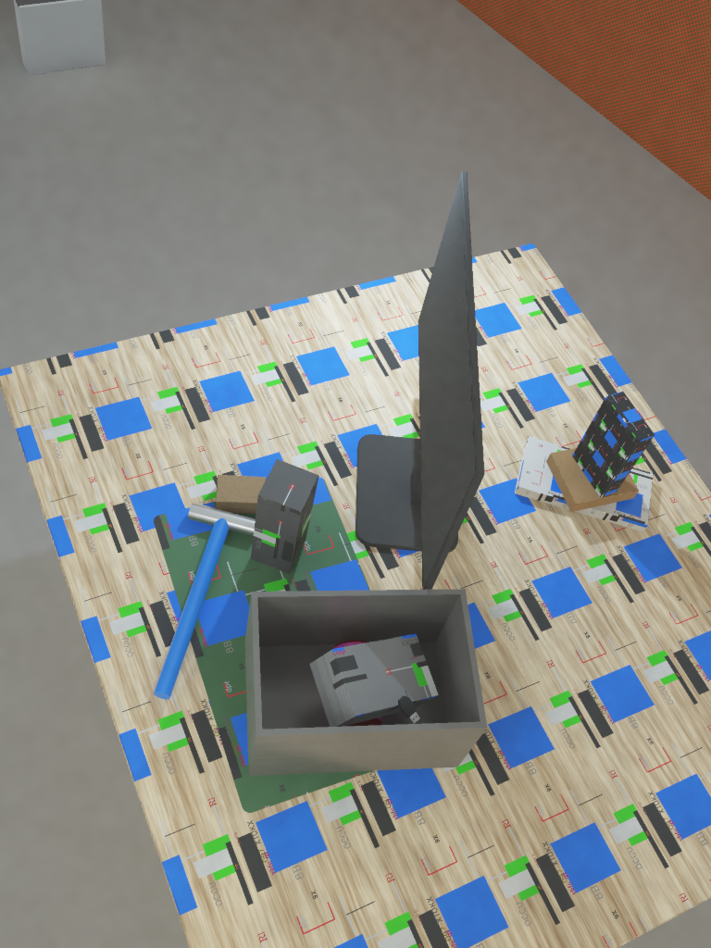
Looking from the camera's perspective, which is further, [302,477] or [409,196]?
[409,196]

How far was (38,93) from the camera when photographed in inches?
135.73

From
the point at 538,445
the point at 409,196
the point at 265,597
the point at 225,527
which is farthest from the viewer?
the point at 409,196

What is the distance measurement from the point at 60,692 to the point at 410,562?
1.11 m

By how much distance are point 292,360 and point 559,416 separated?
0.50m

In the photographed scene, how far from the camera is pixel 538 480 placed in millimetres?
1718

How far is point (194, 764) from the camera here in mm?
1394

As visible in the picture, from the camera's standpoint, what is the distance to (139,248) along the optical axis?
312.0cm

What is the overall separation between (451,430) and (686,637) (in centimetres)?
58.6

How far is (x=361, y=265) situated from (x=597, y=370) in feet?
4.80

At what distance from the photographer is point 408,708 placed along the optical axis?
135.2cm

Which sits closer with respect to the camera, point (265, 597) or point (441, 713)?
point (265, 597)

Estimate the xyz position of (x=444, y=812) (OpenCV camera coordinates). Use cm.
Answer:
(12.5, 47.4, 140.7)

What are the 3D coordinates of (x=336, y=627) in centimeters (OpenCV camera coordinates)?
(-2.8, 22.4, 146.5)

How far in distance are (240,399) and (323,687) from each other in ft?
1.95

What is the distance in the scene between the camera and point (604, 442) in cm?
162.5

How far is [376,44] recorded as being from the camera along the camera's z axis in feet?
12.73

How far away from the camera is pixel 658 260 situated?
3435 mm

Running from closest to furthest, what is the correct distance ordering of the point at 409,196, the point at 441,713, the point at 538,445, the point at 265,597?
the point at 265,597, the point at 441,713, the point at 538,445, the point at 409,196

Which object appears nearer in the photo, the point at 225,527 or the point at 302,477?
the point at 302,477

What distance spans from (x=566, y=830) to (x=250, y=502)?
0.68 metres

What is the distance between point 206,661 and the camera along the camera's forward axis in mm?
1478

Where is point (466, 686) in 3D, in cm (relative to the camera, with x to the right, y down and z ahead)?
(15.2, 29.1, 137.5)
